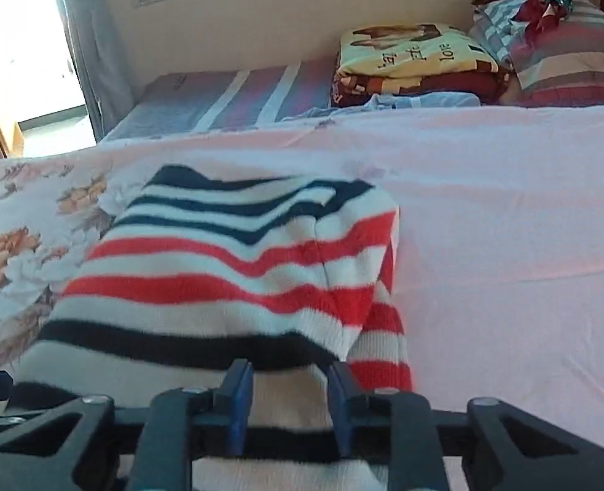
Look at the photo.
Question: How far from the camera would you say the spot at (263, 88) is?
Options: 1.59 m | 0.80 m
Answer: 1.59 m

Question: How much more distant from the viewpoint is the spot at (424, 31) than the spot at (601, 184)?
Options: 1.14 m | 2.10 m | 0.61 m | 3.89 m
Answer: 1.14 m

Question: what's the real distance the spot at (424, 31) to the spot at (296, 149)
Options: 0.63 m | 1.30 m | 0.90 m
Answer: 1.30 m

Question: Distance to the spot at (75, 2) exceeds distance to the spot at (62, 263) by how much?
Options: 2.07 m | 0.75 m | 3.43 m | 1.25 m
Answer: 1.25 m

Question: The spot at (296, 149) is how far from the camera?
Options: 0.47 m | 0.68 m | 0.98 m | 1.43 m
Answer: 0.47 m

